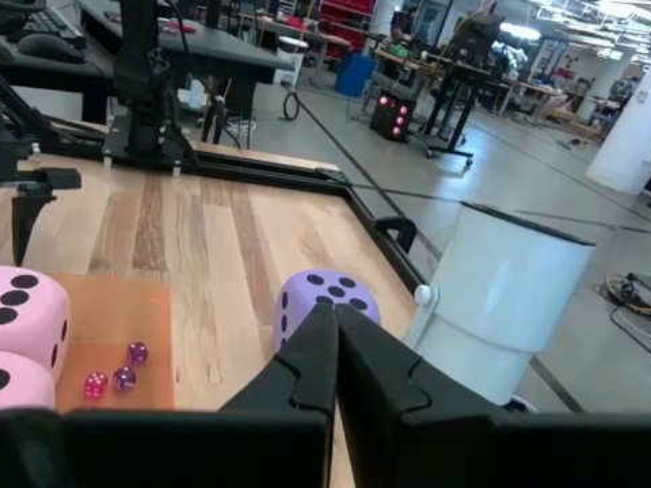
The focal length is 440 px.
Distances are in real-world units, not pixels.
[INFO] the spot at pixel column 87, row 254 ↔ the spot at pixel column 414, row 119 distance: 523.6 centimetres
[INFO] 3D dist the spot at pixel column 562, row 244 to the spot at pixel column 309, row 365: 32.0 centimetres
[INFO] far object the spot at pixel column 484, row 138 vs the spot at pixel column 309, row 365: The spot at pixel column 484, row 138
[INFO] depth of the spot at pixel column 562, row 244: 33.8 centimetres
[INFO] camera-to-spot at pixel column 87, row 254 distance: 47.3 centimetres
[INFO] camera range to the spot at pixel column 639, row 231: 444.9 centimetres
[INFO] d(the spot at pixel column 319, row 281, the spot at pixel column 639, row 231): 504.3 centimetres
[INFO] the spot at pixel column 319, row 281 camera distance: 41.6 centimetres
